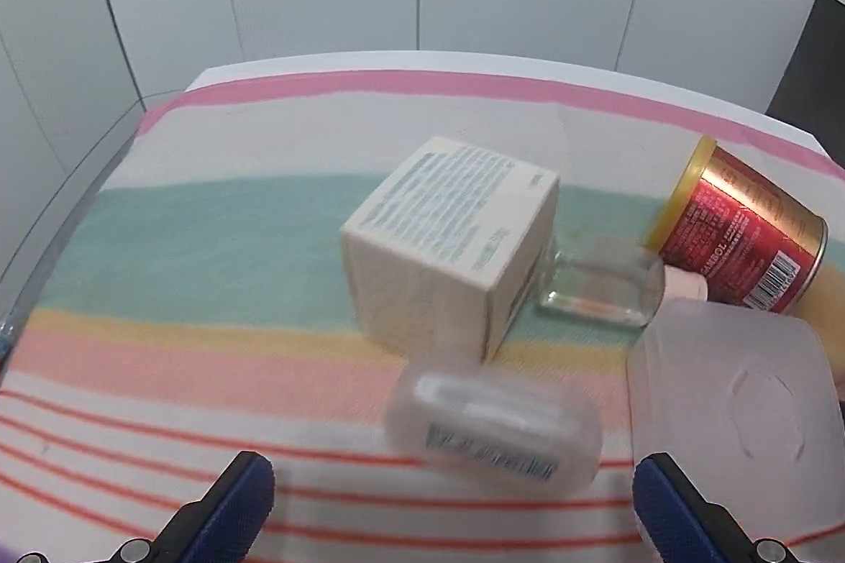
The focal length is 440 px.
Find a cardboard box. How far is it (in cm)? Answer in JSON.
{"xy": [446, 243], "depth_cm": 10.4}
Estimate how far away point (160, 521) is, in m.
0.109
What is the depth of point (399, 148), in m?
0.206
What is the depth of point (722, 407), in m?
0.114
